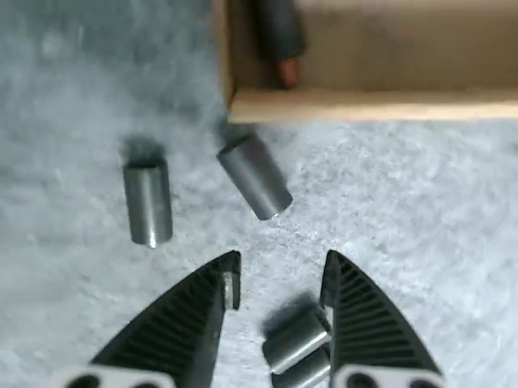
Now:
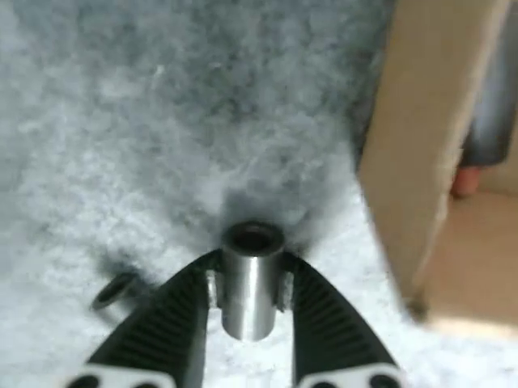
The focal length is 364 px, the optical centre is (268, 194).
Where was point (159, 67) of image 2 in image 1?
[79, 27]
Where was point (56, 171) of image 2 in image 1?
[14, 117]
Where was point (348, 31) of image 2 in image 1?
out of view
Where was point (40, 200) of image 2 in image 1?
[3, 144]
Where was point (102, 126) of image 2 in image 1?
[44, 76]
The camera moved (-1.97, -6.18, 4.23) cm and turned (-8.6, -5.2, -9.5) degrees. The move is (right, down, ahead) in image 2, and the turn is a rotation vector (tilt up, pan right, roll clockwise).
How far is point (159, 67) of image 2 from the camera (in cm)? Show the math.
Match in image 1: (79, 27)
Lens distortion: small
Corrected for the turn = (79, 27) rotated by (8.6, 5.2, 9.5) degrees = (140, -65)
Disparity in y = -65 − 67 = -132 px
Pixels from centre = -65 − 194 = -259 px
Depth = (focal length × move down − pixels from centre × move ahead) ÷ disparity = (364 × (-6.18) − (-259) × 4.23) ÷ (-132) = (-2249.52 − (-1095.57)) ÷ (-132) = -1153.95 ÷ (-132) = 8.7 cm
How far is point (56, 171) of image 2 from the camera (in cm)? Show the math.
Match in image 1: (14, 117)
Lens distortion: small
Corrected for the turn = (14, 117) rotated by (8.6, 5.2, 9.5) degrees = (69, 25)
Disparity in y = 25 − 171 = -146 px
Pixels from centre = 25 − 194 = -169 px
Depth = (focal length × move down − pixels from centre × move ahead) ÷ disparity = (364 × (-6.18) − (-169) × 4.23) ÷ (-146) = (-2249.52 − (-714.87)) ÷ (-146) = -1534.65 ÷ (-146) = 10.5 cm
